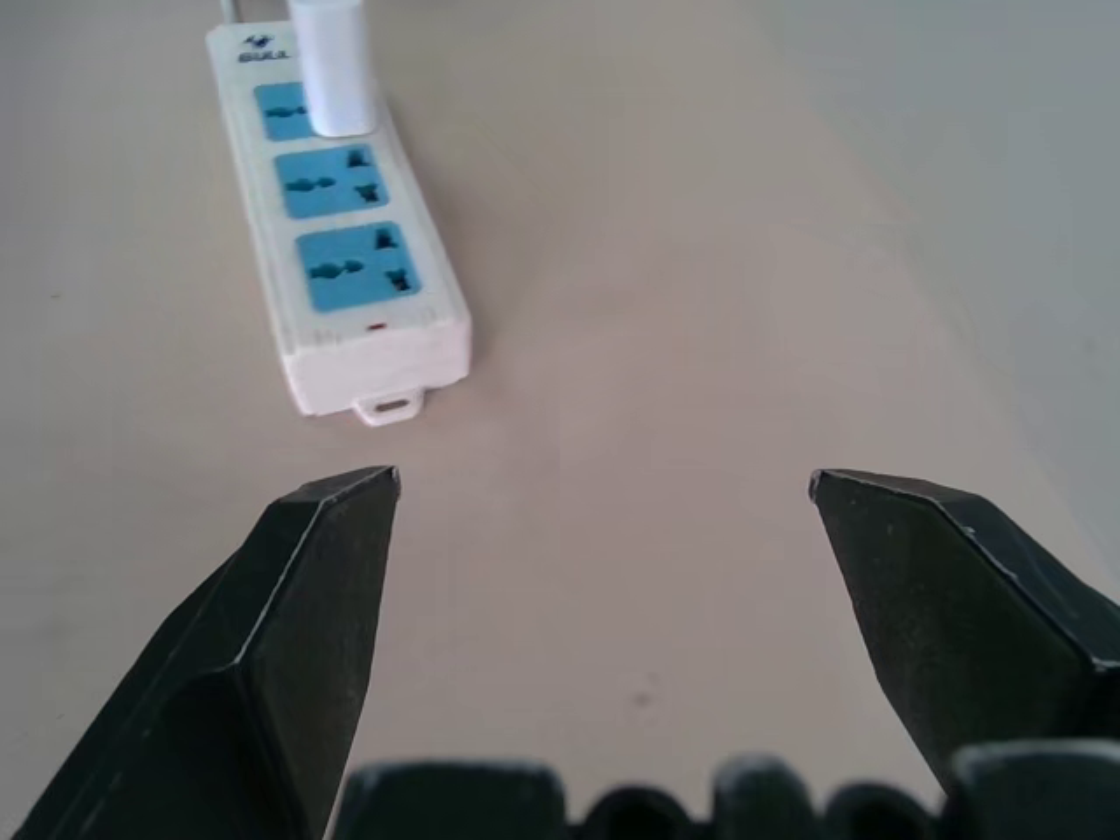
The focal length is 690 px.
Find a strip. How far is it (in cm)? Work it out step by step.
Pixel: (342, 247)
Opposite edges: (253, 239), (420, 194)
Apparent size = sqrt((420 - 253)^2 + (239 - 194)^2) = 173 px
Physical size: about 5.8 cm
Depth = focal length * physical size / apparent size = 690 * 5.8 / 173 = 23.1 cm
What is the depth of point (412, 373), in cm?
22.8
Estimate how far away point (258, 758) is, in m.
0.06
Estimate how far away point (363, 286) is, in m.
0.22
